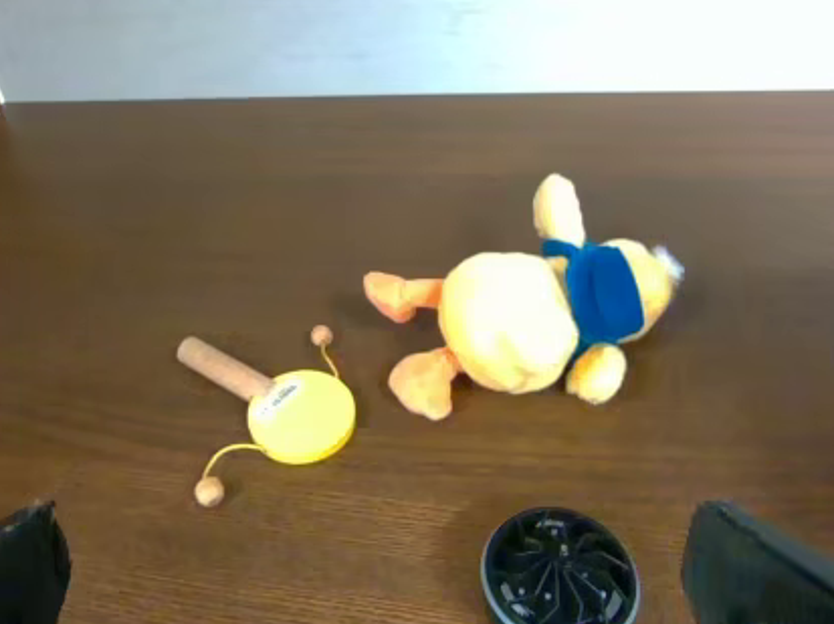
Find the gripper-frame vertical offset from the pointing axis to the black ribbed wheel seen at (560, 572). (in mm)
Down: 103 mm
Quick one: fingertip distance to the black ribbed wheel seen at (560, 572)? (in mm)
About 148 mm
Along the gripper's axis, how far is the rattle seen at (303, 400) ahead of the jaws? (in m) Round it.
About 0.19 m
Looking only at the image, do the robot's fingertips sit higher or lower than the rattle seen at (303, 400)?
Lower
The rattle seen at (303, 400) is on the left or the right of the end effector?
Left
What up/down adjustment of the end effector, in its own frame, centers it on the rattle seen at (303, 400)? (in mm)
Down: 102 mm
